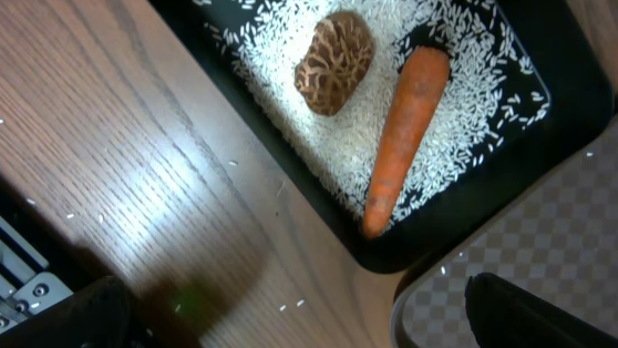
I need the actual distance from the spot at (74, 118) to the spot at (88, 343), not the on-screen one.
Roughly 8.6 inches

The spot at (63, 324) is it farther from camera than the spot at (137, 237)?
No

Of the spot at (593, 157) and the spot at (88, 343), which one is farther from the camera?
The spot at (593, 157)

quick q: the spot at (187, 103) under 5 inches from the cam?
No

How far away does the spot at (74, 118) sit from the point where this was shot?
Roughly 9.7 inches

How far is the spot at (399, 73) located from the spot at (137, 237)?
Roughly 8.9 inches

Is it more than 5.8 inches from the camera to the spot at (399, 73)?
Yes

